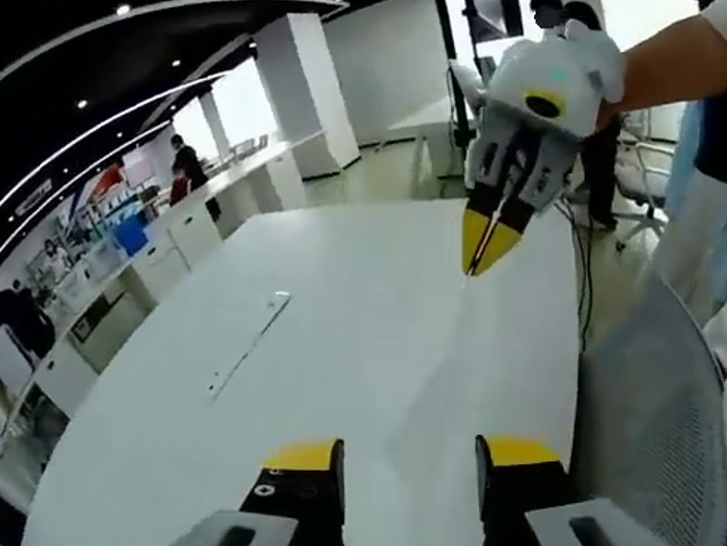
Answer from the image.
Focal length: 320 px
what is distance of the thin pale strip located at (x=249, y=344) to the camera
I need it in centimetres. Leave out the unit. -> 59.7
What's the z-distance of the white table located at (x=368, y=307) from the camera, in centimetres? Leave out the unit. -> 57.7
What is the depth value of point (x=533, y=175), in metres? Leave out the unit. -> 0.196
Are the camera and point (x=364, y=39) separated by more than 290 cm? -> yep
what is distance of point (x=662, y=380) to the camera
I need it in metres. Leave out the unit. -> 0.189
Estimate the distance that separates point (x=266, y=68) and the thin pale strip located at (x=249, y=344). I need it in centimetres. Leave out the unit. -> 437.3
